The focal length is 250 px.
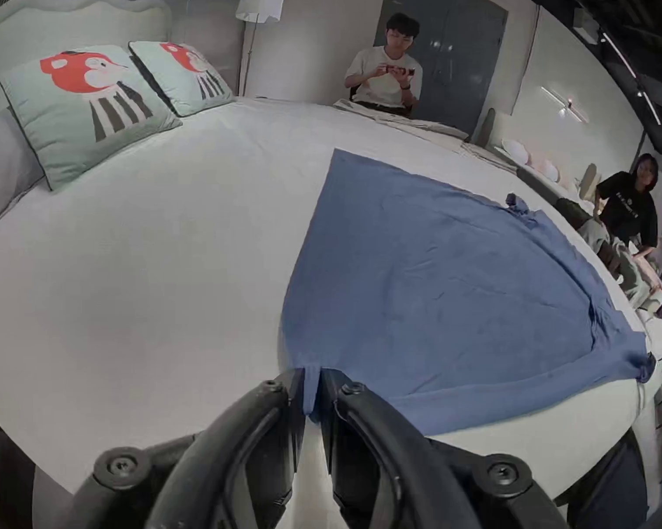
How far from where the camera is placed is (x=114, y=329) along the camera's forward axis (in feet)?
0.47

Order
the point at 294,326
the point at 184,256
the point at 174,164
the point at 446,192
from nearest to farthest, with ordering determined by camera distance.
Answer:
the point at 294,326
the point at 184,256
the point at 174,164
the point at 446,192

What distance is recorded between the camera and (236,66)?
72.29 inches

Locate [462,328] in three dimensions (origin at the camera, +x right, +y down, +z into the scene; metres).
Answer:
(0.114, 0.055, 0.191)

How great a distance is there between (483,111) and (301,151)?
3.15 meters

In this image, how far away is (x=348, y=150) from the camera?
0.52m

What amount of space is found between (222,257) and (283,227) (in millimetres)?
78

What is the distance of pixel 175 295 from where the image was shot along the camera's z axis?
180 millimetres

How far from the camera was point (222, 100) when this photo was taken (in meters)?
0.82

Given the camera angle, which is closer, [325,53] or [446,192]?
[446,192]

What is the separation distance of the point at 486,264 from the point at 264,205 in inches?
11.12

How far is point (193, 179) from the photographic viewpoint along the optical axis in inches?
12.53

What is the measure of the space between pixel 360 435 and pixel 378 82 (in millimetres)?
1777

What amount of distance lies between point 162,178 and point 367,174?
0.33 metres

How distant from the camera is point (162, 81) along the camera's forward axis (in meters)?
0.56

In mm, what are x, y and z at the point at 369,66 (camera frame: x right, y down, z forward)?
(265, -1278, 1263)

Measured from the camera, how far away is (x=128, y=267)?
187mm

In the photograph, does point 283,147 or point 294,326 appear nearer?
point 294,326

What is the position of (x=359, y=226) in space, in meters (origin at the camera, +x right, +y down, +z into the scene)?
(0.031, -0.042, 0.271)

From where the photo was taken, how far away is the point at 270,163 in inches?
15.62

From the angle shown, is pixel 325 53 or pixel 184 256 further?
pixel 325 53

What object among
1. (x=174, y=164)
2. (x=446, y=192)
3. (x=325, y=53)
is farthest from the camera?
(x=325, y=53)

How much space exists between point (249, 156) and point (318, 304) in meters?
0.34
